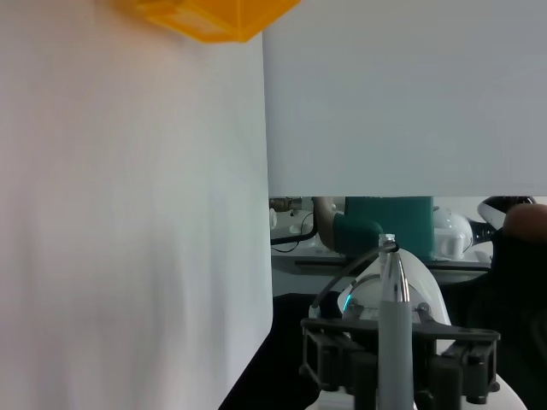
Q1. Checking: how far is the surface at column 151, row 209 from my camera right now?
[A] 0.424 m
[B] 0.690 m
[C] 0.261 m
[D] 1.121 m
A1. A

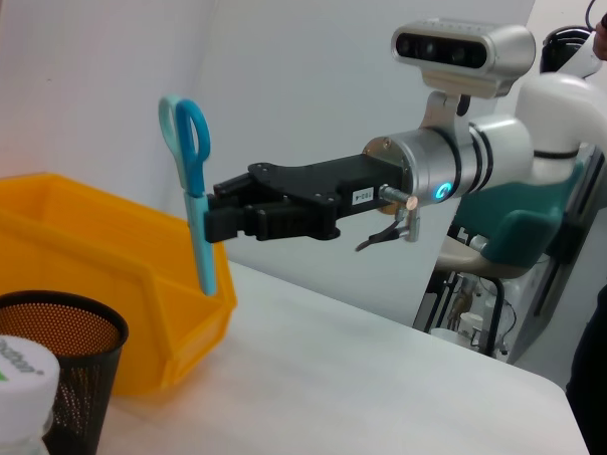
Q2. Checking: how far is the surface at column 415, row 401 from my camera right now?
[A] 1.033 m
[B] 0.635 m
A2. B

